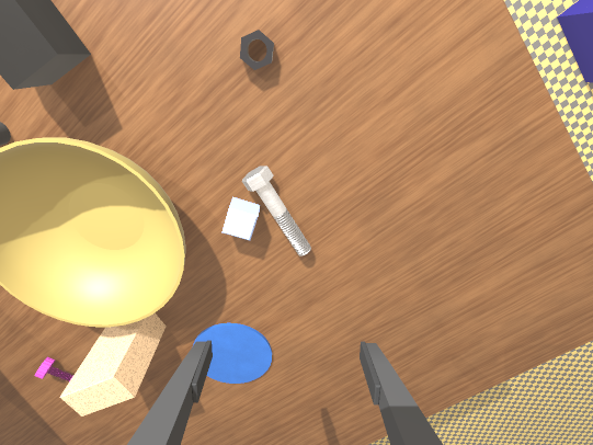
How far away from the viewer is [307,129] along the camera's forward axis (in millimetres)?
313

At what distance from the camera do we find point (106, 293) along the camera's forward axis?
35.6cm

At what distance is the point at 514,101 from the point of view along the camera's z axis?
30.8cm

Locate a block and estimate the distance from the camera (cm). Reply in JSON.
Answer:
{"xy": [25, 38], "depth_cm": 23.2}

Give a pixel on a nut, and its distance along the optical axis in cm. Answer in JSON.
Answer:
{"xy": [244, 49], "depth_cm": 27.0}

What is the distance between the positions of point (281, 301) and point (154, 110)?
244 millimetres

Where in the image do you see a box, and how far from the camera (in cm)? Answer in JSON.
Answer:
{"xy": [114, 366], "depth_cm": 32.6}

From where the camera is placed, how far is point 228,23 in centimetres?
27.3

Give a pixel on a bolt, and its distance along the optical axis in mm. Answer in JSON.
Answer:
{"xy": [276, 207], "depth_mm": 325}

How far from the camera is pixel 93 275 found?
35.9 centimetres

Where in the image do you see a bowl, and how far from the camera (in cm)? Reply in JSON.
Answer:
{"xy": [75, 231], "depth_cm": 34.8}

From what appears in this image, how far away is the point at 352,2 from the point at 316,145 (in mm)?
116

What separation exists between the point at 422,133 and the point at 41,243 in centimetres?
38.9

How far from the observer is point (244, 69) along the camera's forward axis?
0.946ft

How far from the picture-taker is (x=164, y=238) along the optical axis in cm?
34.4

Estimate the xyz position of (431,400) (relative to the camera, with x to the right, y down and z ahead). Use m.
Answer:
(0.185, 0.245, 0.483)

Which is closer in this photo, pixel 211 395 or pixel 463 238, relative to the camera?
pixel 463 238

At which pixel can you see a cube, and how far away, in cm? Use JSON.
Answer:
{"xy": [241, 218], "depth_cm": 32.0}

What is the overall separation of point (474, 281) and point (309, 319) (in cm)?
19.1

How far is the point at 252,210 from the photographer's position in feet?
1.07

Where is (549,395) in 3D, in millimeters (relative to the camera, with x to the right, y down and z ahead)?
(1162, 794, 1640)

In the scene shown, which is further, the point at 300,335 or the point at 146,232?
the point at 300,335
